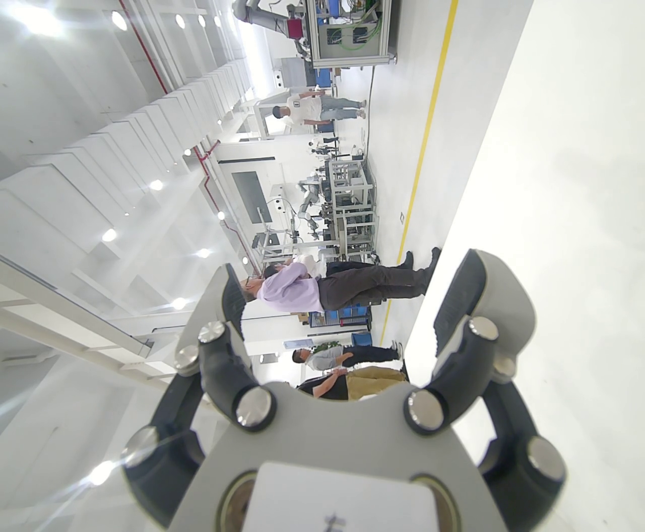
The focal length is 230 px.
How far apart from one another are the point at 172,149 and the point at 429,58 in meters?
3.606

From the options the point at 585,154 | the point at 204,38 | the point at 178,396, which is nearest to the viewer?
the point at 178,396

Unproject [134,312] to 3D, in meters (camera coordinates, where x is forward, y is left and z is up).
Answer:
(3.375, 3.118, -0.952)

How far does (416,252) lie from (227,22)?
6512 mm

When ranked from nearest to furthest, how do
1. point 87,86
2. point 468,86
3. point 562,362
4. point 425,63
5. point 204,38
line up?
point 562,362 < point 468,86 < point 425,63 < point 87,86 < point 204,38

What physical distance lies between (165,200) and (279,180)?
2.904 metres

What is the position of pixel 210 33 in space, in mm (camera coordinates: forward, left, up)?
(4799, 2819, 4607)

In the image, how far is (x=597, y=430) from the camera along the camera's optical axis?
0.200 metres

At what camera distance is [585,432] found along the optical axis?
21.0 centimetres

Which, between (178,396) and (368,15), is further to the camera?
(368,15)

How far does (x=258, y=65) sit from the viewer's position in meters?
5.535

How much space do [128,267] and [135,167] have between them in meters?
1.316

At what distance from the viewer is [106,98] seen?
300.9cm

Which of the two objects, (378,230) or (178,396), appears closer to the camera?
(178,396)

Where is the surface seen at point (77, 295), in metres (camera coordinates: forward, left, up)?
(2.640, 3.114, -0.550)

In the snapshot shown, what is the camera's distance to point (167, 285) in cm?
401.5

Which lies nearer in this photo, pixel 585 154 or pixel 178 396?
pixel 178 396

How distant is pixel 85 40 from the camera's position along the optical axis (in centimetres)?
271.5

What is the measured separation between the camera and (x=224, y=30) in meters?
4.905

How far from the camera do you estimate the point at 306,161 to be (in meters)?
5.976

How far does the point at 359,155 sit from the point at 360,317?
3.903 m

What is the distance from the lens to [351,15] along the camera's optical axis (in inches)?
95.20

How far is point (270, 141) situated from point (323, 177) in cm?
238.2
